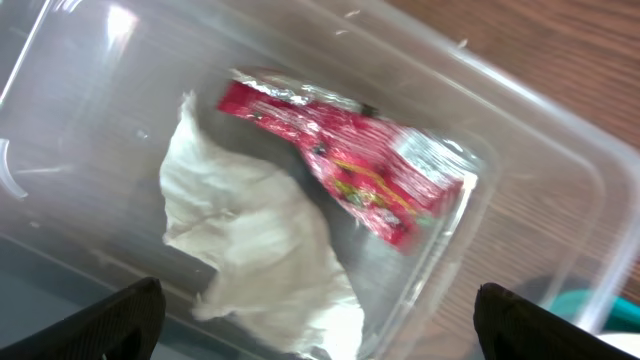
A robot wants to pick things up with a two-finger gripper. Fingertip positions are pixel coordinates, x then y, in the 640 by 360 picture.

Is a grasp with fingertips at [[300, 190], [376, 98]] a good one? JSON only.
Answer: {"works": true}

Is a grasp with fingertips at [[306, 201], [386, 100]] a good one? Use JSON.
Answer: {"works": true}

